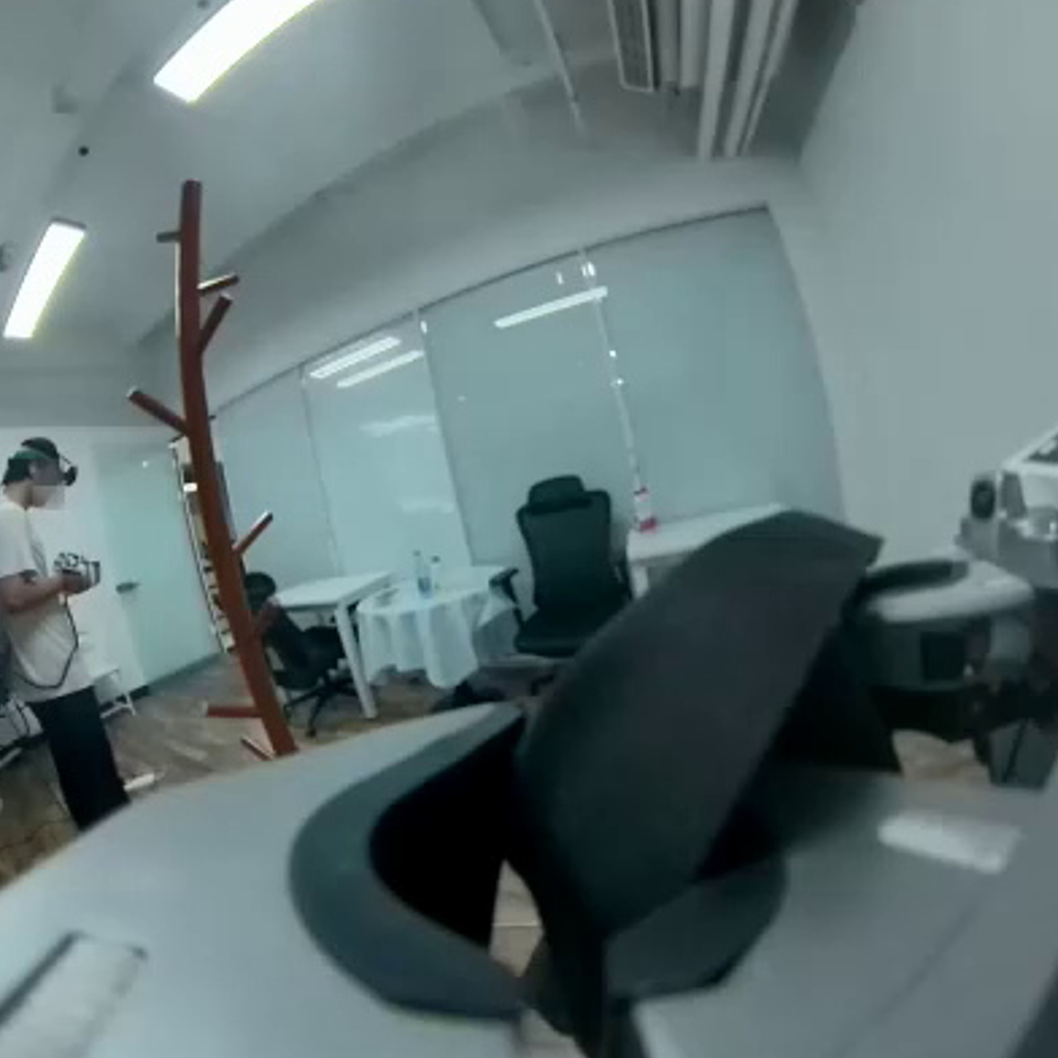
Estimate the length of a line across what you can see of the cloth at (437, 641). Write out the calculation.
True size ≈ 42.1 cm
Edge pixels: (431, 596), (444, 687)
Size in pixels = √((444 − 431)² + (687 − 596)²) = 92 px
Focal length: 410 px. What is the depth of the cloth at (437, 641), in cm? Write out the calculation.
Distance from the camera = focal length × true size / size in pixels = 410 × 42.1 / 92 = 187.6 cm
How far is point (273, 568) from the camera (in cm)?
324.7
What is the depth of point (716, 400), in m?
2.13
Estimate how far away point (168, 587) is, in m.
3.37
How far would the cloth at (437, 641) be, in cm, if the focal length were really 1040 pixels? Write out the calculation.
Distance from the camera = focal length × true size / size in pixels = 1040 × 42.1 / 92 = 475.9 cm
